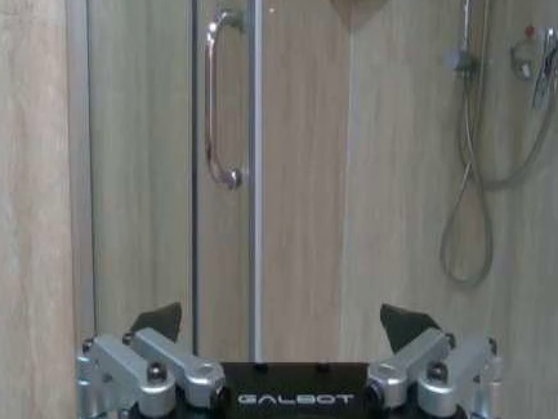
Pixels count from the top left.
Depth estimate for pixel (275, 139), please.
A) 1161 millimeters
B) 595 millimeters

A) 1161 millimeters

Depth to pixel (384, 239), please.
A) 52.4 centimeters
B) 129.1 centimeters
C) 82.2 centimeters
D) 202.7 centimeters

B) 129.1 centimeters

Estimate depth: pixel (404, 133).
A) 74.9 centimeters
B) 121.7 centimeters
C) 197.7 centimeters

B) 121.7 centimeters

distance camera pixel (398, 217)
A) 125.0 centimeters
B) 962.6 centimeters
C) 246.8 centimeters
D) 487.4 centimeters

A) 125.0 centimeters

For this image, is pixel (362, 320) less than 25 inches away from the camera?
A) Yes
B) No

B) No

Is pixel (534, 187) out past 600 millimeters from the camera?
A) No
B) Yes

B) Yes

